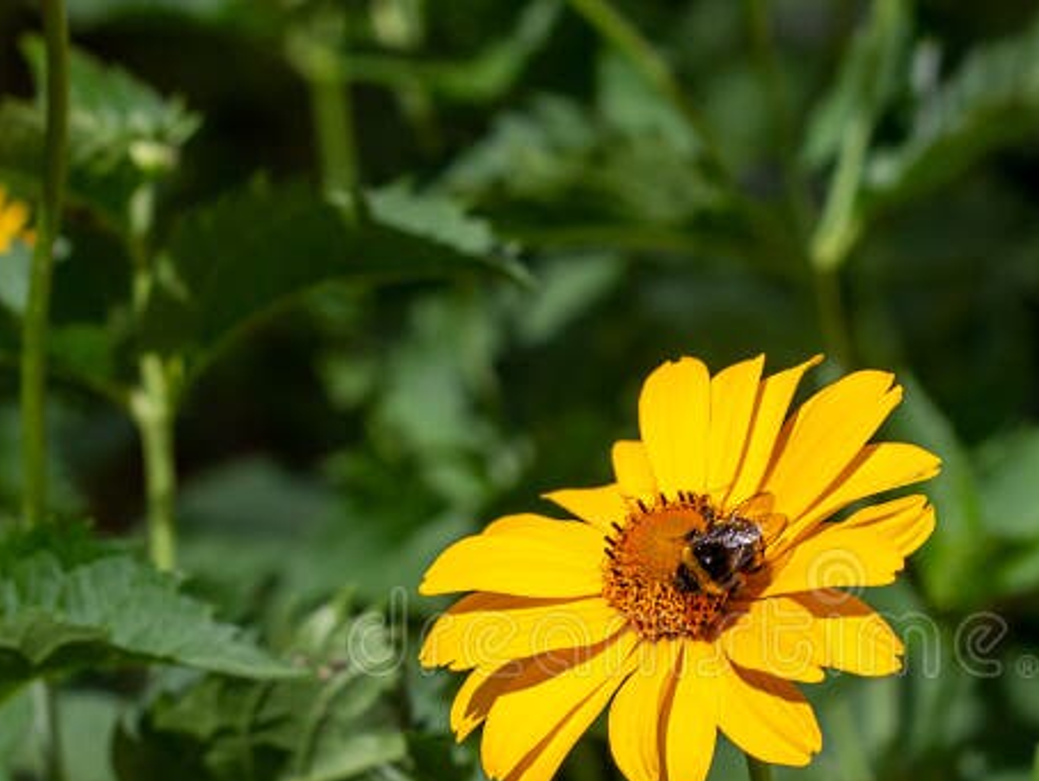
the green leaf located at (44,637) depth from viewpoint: 33 cm
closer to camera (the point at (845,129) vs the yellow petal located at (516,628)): The yellow petal located at (516,628)
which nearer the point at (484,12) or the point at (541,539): The point at (541,539)
